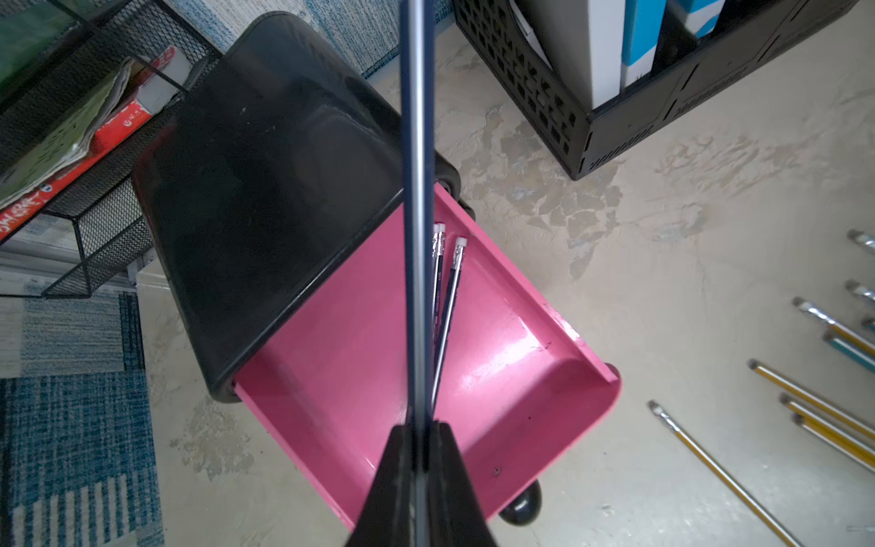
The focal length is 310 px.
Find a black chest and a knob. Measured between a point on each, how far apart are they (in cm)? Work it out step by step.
Black chest: at (265, 166), depth: about 19.0 cm
Knob: at (521, 508), depth: about 17.0 cm
Offset across the image: about 23.9 cm
Depth offset = 19.0 - 17.0 = 2.0 cm
Distance = sqrt(offset across the image^2 + depth offset^2) = sqrt(23.9^2 + 2.0^2) = 24.0 cm
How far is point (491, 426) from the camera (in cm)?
20.1
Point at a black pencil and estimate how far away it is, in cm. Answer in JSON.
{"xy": [417, 166], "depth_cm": 6.3}
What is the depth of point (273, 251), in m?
0.174
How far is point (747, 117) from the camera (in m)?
0.268
